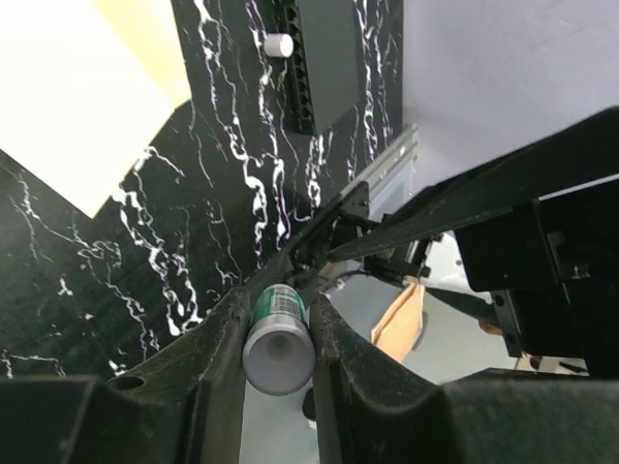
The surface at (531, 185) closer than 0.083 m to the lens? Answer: no
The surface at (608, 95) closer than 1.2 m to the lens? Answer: yes
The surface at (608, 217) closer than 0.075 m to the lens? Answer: no
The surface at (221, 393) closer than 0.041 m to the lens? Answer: no
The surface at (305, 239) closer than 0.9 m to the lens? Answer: yes
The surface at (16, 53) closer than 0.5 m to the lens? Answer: yes
